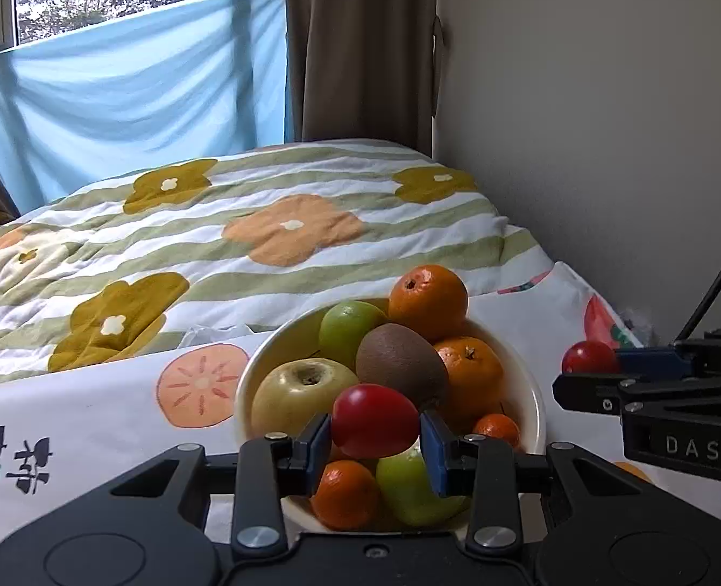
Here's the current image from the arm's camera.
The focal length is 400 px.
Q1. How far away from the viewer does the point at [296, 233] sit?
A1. It's roughly 0.814 metres from the lens.

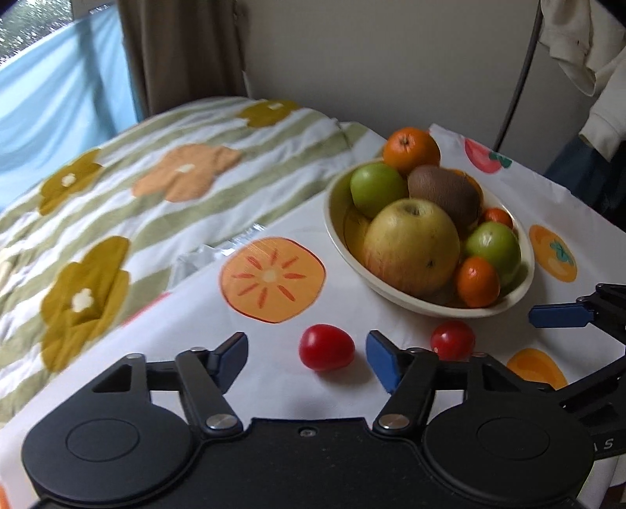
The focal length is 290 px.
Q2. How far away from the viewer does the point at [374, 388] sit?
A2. It's roughly 0.176 metres from the lens.

